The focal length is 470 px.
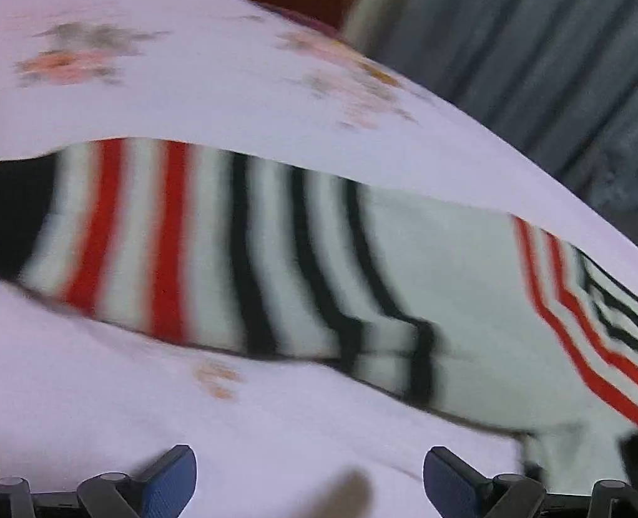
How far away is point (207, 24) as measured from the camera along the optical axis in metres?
0.385

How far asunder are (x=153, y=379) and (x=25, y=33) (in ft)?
1.012

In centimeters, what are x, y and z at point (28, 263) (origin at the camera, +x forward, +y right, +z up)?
(15.5, -11.1, 0.3)

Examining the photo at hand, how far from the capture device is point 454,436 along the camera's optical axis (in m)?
0.184

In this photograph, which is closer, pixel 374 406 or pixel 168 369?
pixel 168 369

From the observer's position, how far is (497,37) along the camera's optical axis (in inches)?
50.06

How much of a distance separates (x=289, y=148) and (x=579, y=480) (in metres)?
0.249

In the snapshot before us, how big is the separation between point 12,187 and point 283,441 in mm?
160

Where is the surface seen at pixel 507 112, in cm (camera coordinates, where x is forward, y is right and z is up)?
(138.6, 60.4, 49.7)

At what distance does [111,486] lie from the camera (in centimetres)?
8.5

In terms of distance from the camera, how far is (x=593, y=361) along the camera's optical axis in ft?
0.849

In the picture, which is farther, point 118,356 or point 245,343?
point 245,343

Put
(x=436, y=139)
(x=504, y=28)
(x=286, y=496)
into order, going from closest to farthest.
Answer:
1. (x=286, y=496)
2. (x=436, y=139)
3. (x=504, y=28)

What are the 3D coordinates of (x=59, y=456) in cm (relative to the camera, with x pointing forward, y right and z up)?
(11.9, -8.1, -5.8)

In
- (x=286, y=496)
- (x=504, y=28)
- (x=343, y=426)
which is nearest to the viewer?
(x=286, y=496)

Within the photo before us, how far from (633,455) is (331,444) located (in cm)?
20.2

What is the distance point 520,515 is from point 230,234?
167 millimetres

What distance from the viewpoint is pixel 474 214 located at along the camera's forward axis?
0.313 meters

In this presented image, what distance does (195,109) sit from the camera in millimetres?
277

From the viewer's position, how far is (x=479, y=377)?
0.206m

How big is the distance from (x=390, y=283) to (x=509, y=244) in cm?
12.5

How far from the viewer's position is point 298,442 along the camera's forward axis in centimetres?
15.6

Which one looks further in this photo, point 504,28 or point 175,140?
point 504,28
